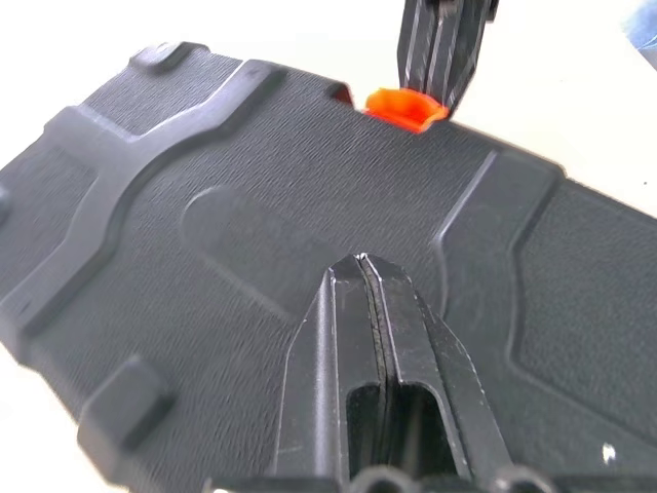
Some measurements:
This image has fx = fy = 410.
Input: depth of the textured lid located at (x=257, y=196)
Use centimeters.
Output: 12.7 centimeters
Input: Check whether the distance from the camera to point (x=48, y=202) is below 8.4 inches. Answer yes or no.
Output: yes
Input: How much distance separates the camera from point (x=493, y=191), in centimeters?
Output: 12.0 centimeters
